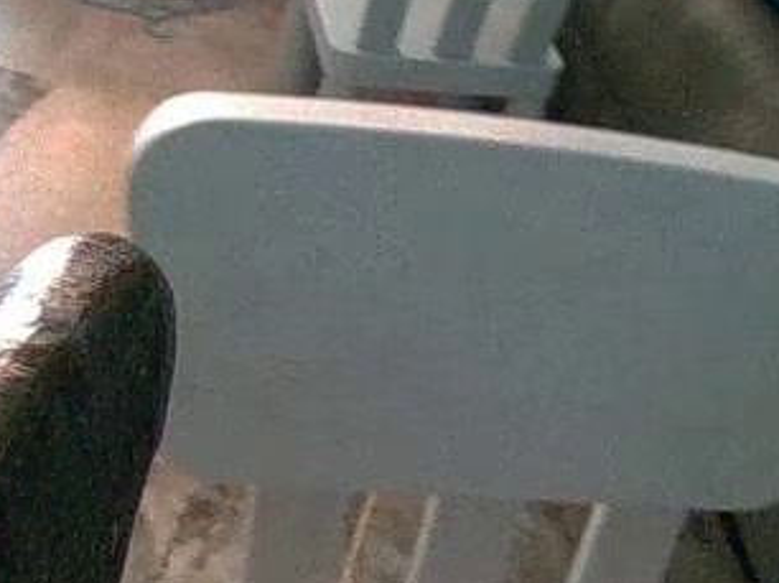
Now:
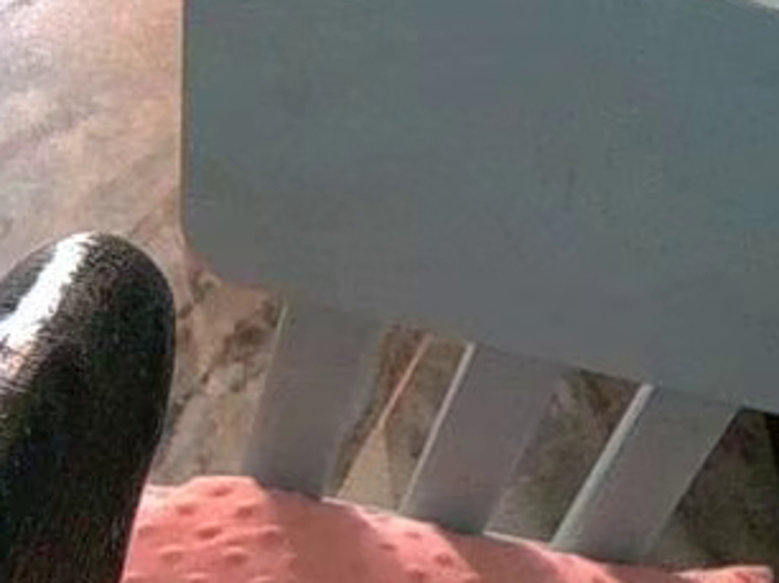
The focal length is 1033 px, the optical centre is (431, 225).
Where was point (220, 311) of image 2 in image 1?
[167, 489]
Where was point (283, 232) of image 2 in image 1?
[247, 425]
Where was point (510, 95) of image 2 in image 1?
[438, 270]
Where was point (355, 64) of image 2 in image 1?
[295, 265]
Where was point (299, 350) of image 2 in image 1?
[273, 530]
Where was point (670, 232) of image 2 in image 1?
[600, 365]
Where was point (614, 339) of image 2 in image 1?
[566, 469]
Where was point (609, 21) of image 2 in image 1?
[516, 193]
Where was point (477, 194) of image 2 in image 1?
[421, 361]
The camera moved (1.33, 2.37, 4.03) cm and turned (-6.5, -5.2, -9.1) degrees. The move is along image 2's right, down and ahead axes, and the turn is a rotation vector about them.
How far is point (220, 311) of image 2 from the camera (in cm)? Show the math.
Same point in image 1: (167, 489)
Lens distortion: small
Without the rotation = (167, 489) rotated by (6.5, 5.2, 9.1) degrees = (241, 328)
Disparity in x = 241 - 220 = 21 px
Pixels from centre = 241 - 431 = -190 px
Depth = (focal length × move right - pixels from centre × move ahead) / disparity = (1033 × 1.33 - (-190) × 4.03) / 21 = (1373.89 - (-765.7)) / 21 = 2139.59 / 21 = 101.9 cm
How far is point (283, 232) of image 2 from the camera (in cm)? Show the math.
Same point in image 1: (247, 425)
Lens distortion: small
Without the rotation = (247, 425) rotated by (6.5, 5.2, 9.1) degrees = (325, 281)
Disparity in y = 281 - 232 = 49 px
Pixels from centre = 281 - 225 = 56 px
Depth = (focal length × move down - pixels from centre × move ahead) / disparity = (1033 × 2.37 - 56 × 4.03) / 49 = (2448.21 - 225.68) / 49 = 2222.53 / 49 = 45.4 cm
